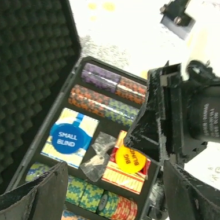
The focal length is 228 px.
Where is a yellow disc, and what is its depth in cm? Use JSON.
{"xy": [129, 159], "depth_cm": 36.3}
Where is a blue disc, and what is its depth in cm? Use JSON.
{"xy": [69, 135], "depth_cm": 36.4}
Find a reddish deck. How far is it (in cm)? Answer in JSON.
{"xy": [123, 177], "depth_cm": 36.8}
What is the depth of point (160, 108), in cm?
22.2
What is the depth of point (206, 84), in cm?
21.2
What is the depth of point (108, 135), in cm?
38.8
